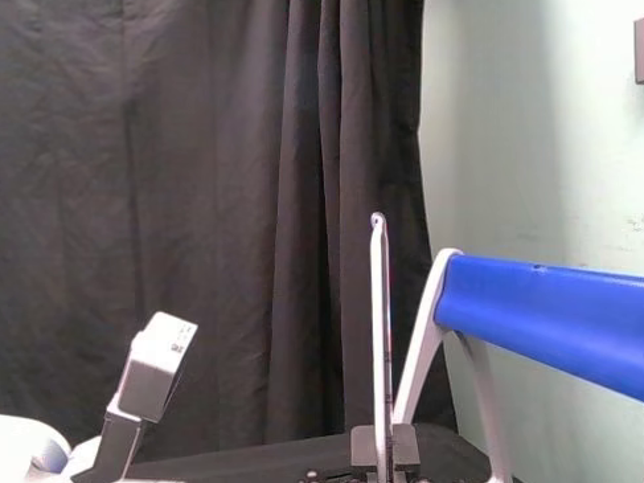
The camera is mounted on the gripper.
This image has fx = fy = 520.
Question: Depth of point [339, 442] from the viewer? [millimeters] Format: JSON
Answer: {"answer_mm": 690}

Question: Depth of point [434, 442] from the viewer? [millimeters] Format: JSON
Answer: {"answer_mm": 694}

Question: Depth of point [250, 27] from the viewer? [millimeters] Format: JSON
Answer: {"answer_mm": 1184}

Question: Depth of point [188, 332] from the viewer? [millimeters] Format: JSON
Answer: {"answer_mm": 276}

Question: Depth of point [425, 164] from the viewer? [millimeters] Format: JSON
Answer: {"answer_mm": 1393}

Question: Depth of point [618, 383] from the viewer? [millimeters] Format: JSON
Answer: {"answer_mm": 288}

